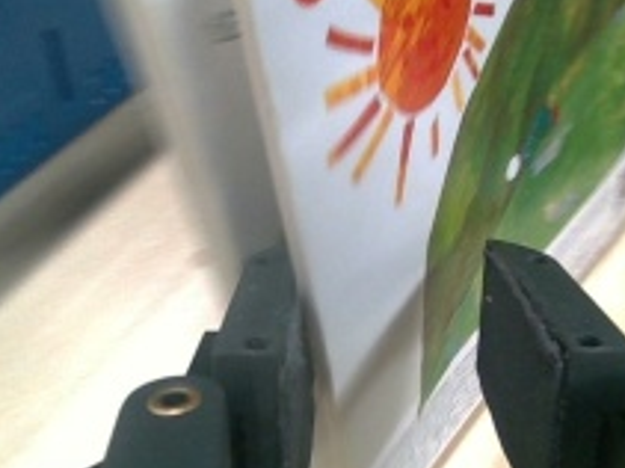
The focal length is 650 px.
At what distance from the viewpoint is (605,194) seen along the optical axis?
0.20 metres

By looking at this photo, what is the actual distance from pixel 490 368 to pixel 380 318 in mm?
18

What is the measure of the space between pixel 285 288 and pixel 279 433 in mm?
20

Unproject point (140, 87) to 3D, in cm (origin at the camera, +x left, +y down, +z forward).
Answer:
(5.8, -4.9, 22.1)

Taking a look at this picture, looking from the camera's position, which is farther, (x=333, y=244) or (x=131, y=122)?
(x=131, y=122)

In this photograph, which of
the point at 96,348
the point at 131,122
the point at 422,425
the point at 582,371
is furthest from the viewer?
the point at 131,122

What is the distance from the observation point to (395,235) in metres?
0.09

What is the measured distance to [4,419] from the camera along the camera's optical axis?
0.497ft

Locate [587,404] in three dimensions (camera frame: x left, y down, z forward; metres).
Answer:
(-0.029, 0.018, 0.067)

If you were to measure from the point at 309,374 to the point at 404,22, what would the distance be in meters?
0.05

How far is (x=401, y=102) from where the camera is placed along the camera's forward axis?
8.6cm

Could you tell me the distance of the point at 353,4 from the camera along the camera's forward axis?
2.98 inches

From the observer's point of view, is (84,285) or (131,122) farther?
(131,122)

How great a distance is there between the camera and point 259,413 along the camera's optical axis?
2.76 inches

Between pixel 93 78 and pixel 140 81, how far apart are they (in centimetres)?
2.4

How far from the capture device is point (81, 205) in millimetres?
191

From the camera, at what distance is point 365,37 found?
0.08 metres

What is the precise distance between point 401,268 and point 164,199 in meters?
0.12

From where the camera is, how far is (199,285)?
0.18m

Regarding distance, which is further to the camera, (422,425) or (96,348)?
(96,348)

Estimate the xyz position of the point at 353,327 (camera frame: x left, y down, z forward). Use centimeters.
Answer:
(-0.6, 1.4, 9.3)

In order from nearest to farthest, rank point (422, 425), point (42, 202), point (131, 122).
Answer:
1. point (422, 425)
2. point (42, 202)
3. point (131, 122)
